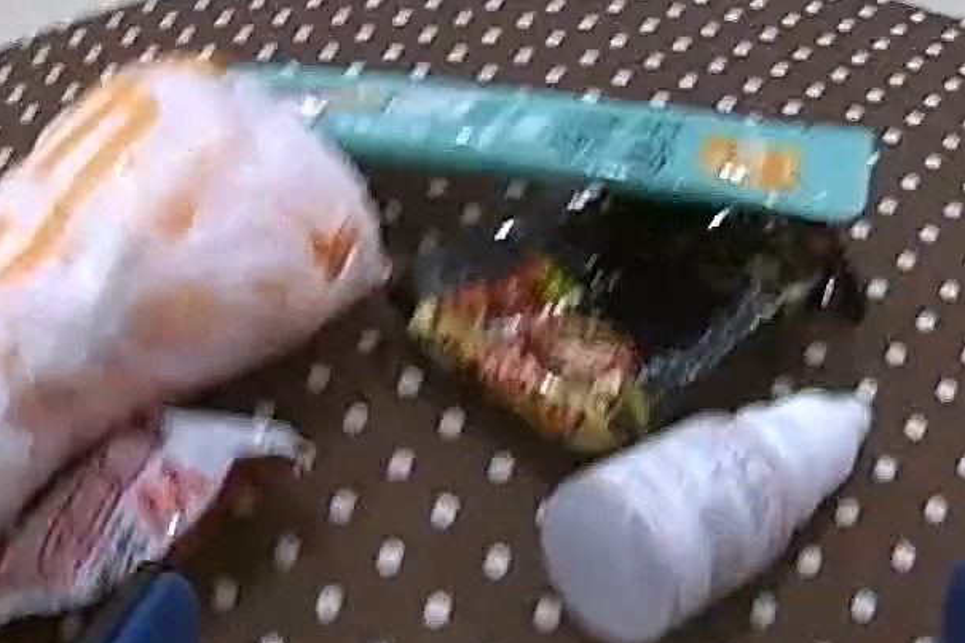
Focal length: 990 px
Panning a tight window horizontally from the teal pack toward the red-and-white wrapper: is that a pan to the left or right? left
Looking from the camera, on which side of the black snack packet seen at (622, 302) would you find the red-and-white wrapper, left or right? left
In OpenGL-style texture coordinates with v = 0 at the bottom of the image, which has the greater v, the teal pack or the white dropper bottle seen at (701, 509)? the teal pack
